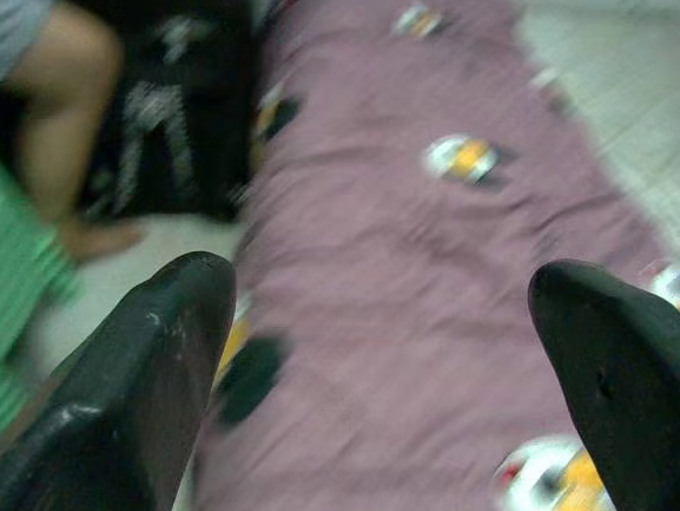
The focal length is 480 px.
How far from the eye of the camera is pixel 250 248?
1.965 feet

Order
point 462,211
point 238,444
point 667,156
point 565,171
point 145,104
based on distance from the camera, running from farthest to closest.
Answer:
1. point 145,104
2. point 667,156
3. point 565,171
4. point 462,211
5. point 238,444

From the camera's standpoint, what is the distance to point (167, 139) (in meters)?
1.022

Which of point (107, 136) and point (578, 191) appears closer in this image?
point (578, 191)

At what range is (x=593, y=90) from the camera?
94.2 cm

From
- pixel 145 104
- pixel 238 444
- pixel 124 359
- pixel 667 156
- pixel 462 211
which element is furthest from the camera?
pixel 145 104

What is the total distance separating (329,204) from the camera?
1.979 feet

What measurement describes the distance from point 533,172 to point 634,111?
1.257ft

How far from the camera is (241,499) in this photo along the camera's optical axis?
0.370 metres

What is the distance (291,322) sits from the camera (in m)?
0.479

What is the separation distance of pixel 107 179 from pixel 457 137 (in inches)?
30.66

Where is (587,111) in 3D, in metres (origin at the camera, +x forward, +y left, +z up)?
(0.874, -0.462, 0.269)

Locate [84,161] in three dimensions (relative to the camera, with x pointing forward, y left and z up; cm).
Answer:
(89.7, 47.3, 17.5)

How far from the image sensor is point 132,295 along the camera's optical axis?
7.5cm

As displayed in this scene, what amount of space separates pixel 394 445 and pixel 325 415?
0.201 feet

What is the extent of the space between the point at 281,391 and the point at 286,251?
0.177 m

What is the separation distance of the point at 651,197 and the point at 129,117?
3.166 feet

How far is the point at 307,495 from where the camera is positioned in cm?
36.0

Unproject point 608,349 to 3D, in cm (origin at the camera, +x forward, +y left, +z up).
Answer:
(7.3, -4.2, -1.5)

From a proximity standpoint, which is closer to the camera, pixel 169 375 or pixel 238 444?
pixel 169 375

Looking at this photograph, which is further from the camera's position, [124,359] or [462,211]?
[462,211]

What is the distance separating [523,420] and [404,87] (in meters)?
0.612

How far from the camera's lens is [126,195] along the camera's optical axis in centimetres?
108.8
